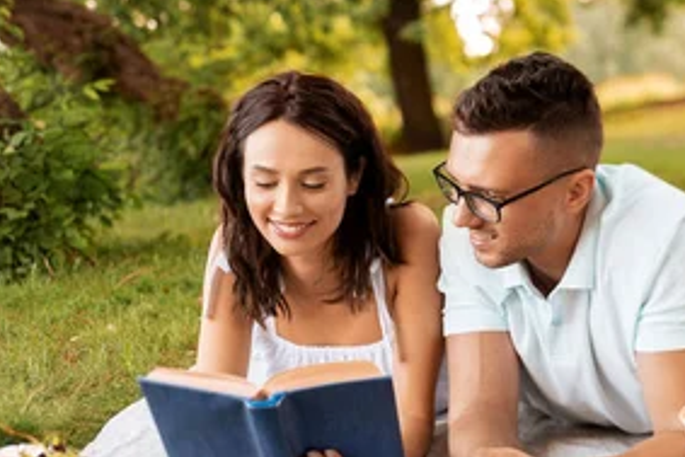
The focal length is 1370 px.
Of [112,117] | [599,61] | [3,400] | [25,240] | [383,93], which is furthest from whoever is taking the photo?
[599,61]

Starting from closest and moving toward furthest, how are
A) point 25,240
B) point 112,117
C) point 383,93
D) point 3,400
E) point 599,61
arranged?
point 3,400
point 25,240
point 112,117
point 383,93
point 599,61

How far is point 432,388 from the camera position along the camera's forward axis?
12.4ft

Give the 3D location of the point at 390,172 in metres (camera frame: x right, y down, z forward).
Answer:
(0.13, -0.15, 3.66)

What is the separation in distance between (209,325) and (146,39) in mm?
2086

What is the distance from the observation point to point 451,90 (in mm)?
8682

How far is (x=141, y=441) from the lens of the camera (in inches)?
133

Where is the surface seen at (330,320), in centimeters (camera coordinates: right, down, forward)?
(-3, 25, 376)

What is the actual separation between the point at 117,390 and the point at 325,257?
0.64 metres

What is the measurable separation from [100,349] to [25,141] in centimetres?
75

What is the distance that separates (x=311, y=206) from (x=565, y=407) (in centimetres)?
109

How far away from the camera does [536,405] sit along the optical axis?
4115 millimetres

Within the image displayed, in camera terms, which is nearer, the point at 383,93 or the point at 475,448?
the point at 475,448

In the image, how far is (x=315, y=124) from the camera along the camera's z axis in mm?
3419

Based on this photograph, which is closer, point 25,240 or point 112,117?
point 25,240

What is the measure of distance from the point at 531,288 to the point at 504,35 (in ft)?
20.3

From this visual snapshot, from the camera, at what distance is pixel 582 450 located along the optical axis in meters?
3.89

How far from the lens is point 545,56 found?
3556 mm

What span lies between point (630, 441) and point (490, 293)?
27.3 inches

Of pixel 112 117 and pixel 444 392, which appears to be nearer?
pixel 444 392

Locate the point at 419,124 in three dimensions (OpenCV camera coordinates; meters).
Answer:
(0.41, -0.55, 7.29)

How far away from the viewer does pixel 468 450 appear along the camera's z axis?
11.7 feet

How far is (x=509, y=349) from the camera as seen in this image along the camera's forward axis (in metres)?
3.73
